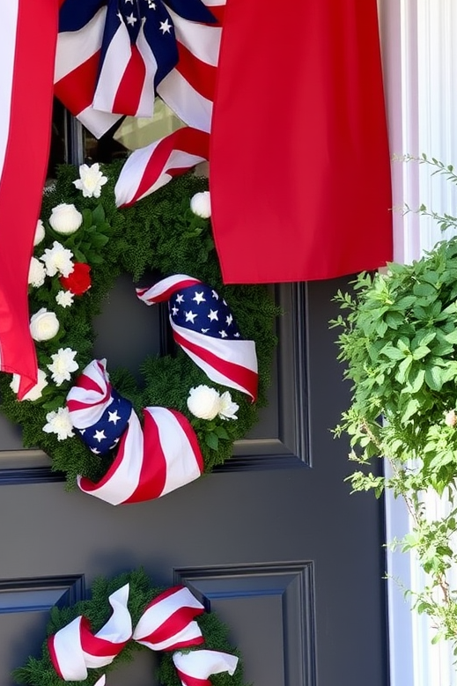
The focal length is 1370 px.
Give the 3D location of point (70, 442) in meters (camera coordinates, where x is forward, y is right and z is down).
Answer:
(2.63, -0.31, 0.19)

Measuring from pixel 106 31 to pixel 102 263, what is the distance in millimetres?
439

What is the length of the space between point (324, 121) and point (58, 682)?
1.20m

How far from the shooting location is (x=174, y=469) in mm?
2623

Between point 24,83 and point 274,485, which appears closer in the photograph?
point 24,83

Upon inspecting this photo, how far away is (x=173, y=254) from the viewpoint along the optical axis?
2.70 m

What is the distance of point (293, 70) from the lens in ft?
8.71

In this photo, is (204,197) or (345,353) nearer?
(345,353)

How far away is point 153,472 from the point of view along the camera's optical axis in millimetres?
2605

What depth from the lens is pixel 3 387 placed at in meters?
2.64

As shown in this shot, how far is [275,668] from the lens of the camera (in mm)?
2788

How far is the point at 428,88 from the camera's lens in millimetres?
2635

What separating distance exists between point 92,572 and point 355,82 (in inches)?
42.9

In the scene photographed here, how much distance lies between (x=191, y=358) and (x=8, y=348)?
1.72 feet

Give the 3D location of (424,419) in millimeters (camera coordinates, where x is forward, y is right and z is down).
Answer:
(2145, 305, 120)

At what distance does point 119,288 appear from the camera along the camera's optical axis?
2.74m

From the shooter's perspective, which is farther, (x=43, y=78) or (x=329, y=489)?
(x=329, y=489)

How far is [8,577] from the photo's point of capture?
2.68m

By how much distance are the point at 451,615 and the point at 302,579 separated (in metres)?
0.49

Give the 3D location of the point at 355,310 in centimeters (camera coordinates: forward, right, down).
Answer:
(286, 26, -7)

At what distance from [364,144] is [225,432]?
62cm
